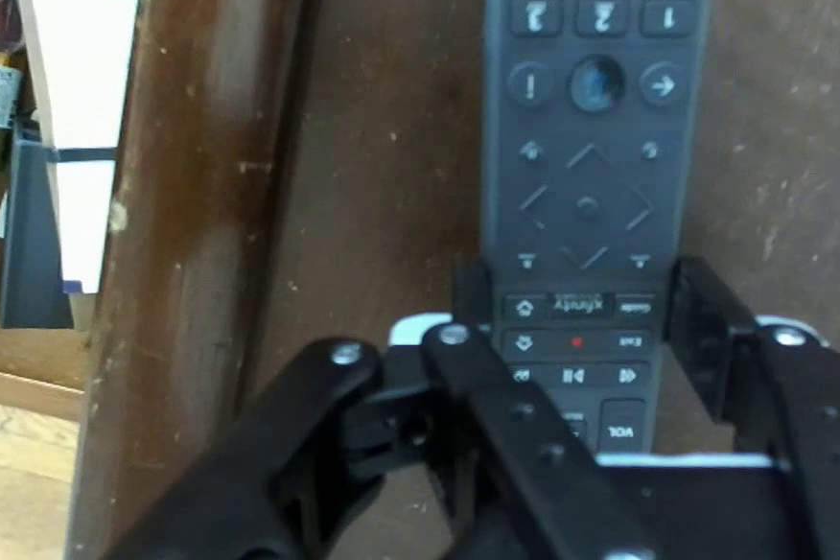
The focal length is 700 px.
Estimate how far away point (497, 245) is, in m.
0.16
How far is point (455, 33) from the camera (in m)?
0.18
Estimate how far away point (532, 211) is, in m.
0.16
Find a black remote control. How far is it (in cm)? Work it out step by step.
Pixel: (592, 118)
Endpoints: (483, 155), (688, 161)
Apparent size = sqrt((688 - 483)**2 + (161 - 155)**2) = 205 px
Actual size ~ 4.5 cm
Depth = focal length * actual size / apparent size = 700 * 4.5 / 205 = 15.4 cm
